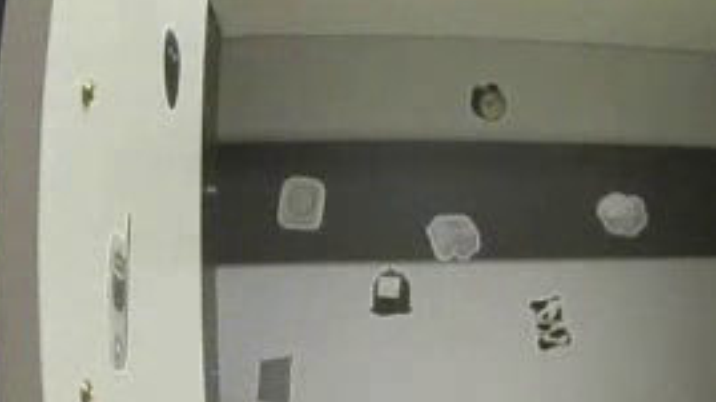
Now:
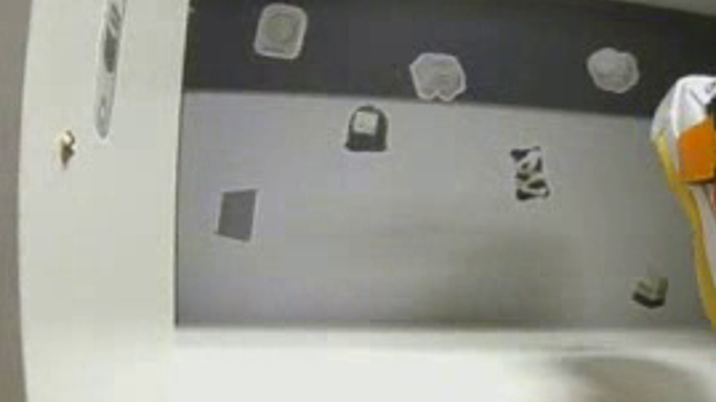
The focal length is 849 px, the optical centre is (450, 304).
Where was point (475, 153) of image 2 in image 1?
[496, 307]
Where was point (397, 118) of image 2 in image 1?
[419, 280]
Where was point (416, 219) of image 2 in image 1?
[445, 376]
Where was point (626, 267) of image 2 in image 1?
out of view
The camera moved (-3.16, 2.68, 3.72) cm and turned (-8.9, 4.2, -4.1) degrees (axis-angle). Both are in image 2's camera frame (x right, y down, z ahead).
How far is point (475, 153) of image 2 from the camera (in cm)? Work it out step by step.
In image 1: (496, 307)
Lens distortion: too large to triangulate
Depth by eye ≈ 71.3 cm
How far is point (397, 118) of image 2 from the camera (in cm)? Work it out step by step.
In image 1: (419, 280)
Lens distortion: too large to triangulate
Depth by eye ≈ 69.6 cm
